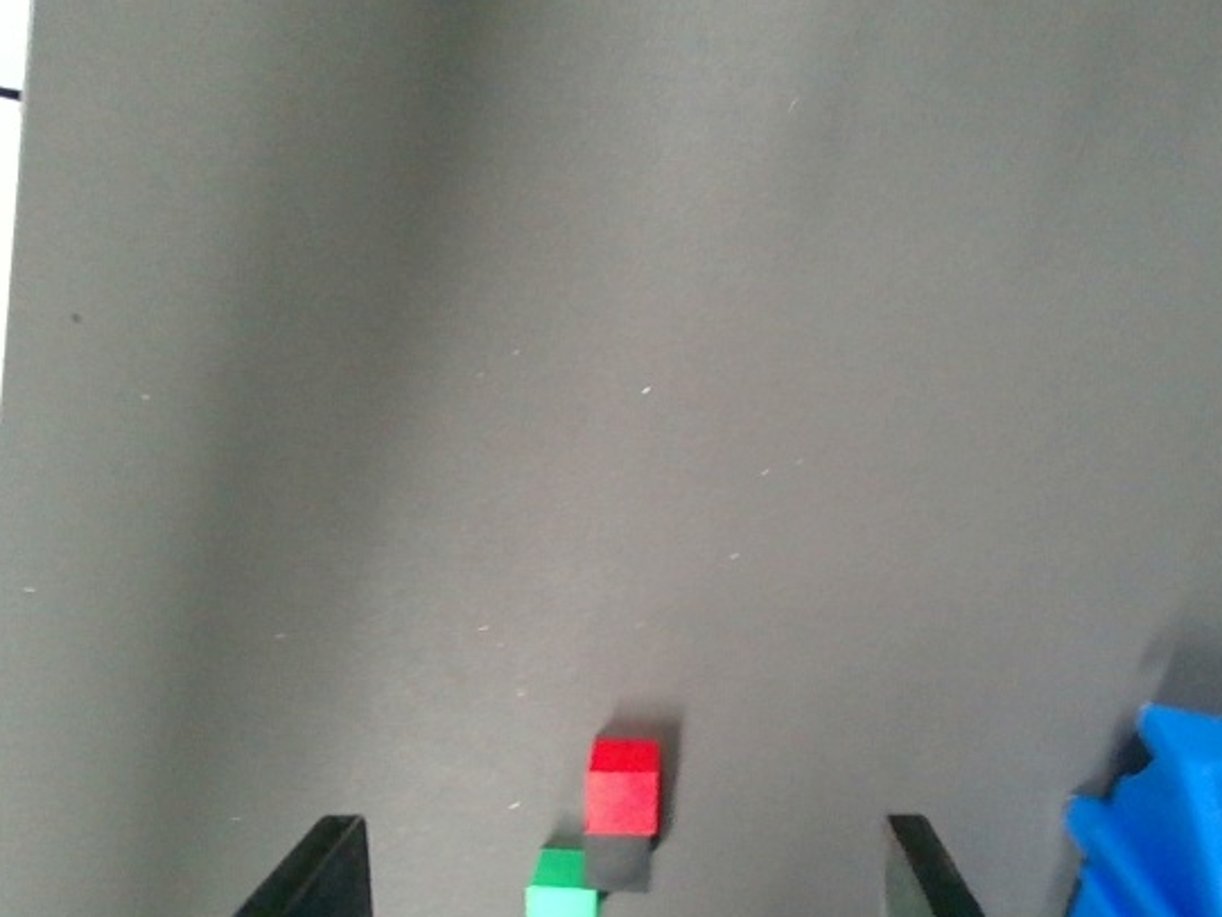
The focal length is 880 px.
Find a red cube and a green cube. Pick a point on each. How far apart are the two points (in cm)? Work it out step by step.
Red cube: pixel (622, 784), depth ≈ 43.4 cm
Green cube: pixel (561, 909), depth ≈ 45.6 cm
Offset across the image ≈ 7.9 cm
Depth offset = 45.6 − 43.4 = 2.2 cm
Distance = √(offset across the image² + depth offset²) = √(7.9² + 2.2²) = 8.2 cm
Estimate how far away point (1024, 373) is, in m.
0.415
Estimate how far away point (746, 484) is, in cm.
43.0
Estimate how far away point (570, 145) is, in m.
0.393
